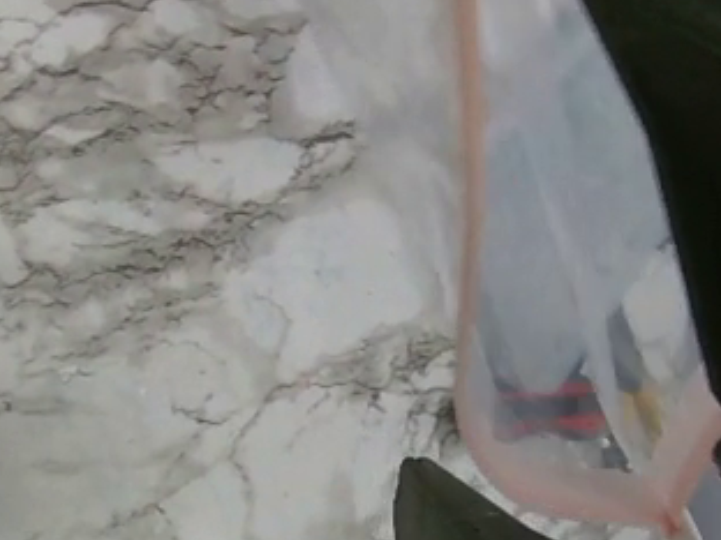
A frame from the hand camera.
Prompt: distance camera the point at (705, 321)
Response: Somewhere near 15.8 centimetres.

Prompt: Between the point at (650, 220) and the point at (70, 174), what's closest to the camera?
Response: The point at (70, 174), it seems.

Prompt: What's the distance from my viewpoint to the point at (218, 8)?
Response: Somewhere near 35.8 centimetres.

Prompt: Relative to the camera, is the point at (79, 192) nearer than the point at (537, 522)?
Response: yes

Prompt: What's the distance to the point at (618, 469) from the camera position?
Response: I'd estimate 62.7 centimetres.

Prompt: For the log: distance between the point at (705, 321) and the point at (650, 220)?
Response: I get 42.3 centimetres.

